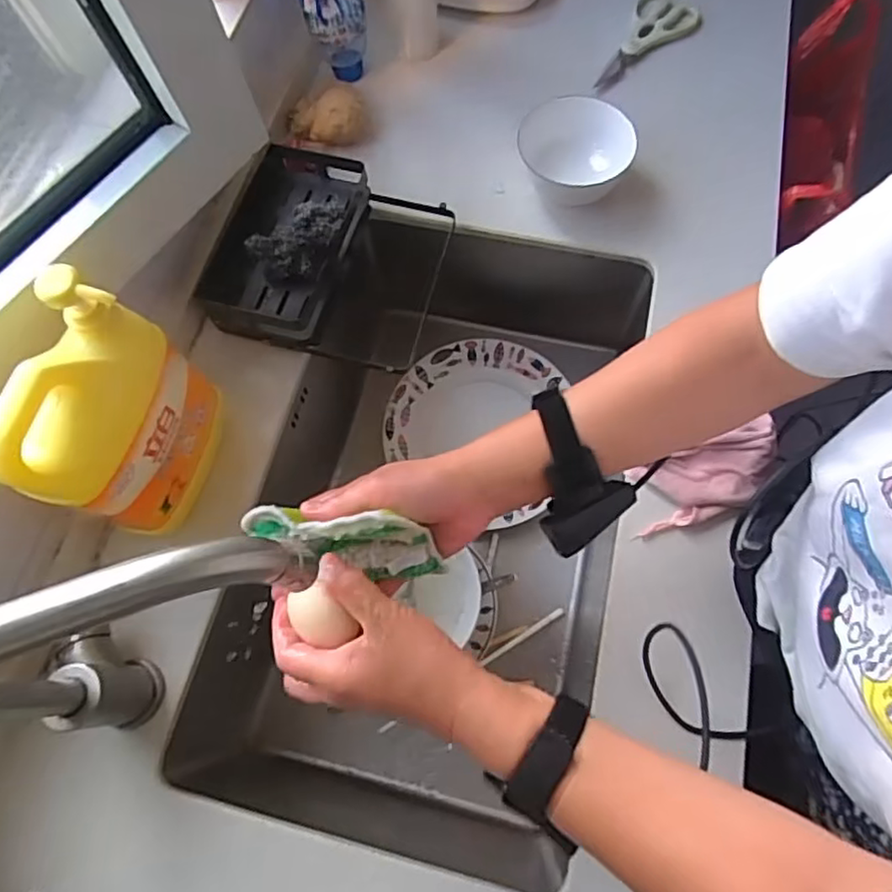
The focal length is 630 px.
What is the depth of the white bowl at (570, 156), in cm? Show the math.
Endpoints: (516, 142), (638, 142)
Real size: about 13.7 cm
Size in pixels = 638 - 516 = 122 px
Depth = focal length * real size / size in pixels = 630 * 13.7 / 122 = 70.7 cm
